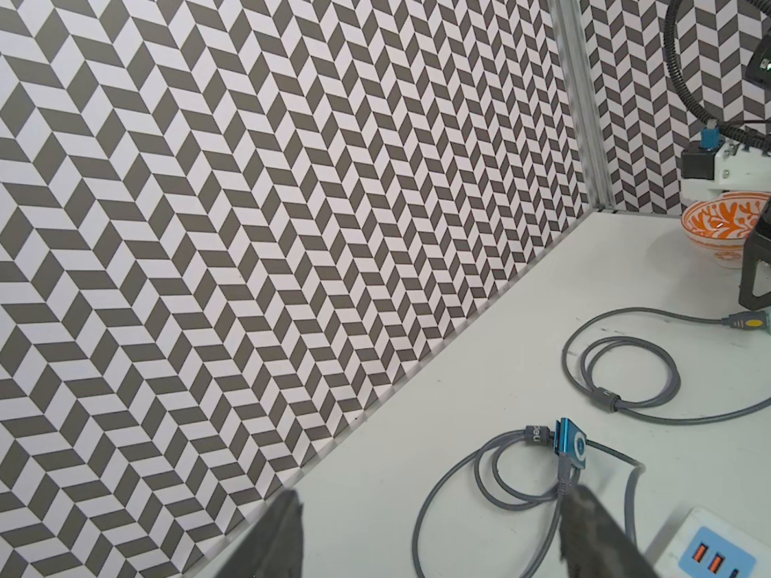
Work out where to send the fingers, relative to themselves, to reach the power strip.
Right by 208 millimeters, down by 235 millimeters, forward by 114 millimeters.
